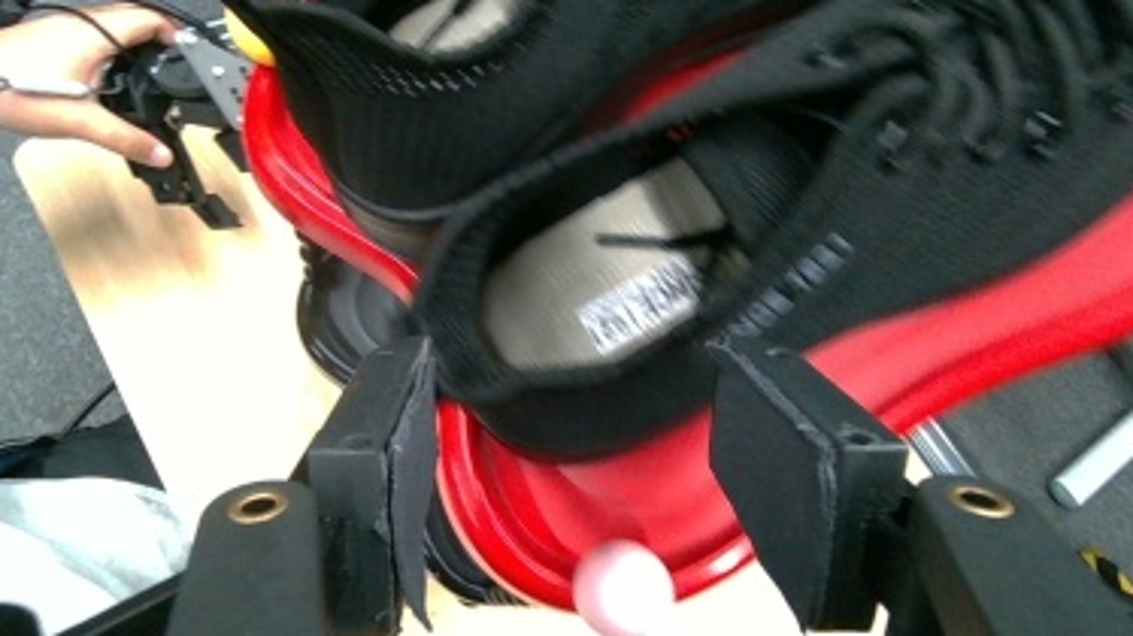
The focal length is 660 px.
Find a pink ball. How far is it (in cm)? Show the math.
Pixel: (625, 595)
Opposite edges: (585, 616), (661, 560)
Apparent span = √((661 − 585)² + (616 − 560)²) = 94 px
Physical span ≈ 3.0 cm
Depth = focal length × physical span / apparent span = 660 × 3.0 / 94 = 21.1 cm
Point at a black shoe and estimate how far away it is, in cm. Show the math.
Pixel: (983, 137)
Opposite edges: (745, 58), (865, 323)
Apparent span = √((865 − 745)² + (323 − 58)²) = 291 px
Physical span ≈ 8.2 cm
Depth = focal length × physical span / apparent span = 660 × 8.2 / 291 = 18.6 cm
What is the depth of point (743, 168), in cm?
18.5
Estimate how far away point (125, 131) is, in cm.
42.3
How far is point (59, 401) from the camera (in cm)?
107.0
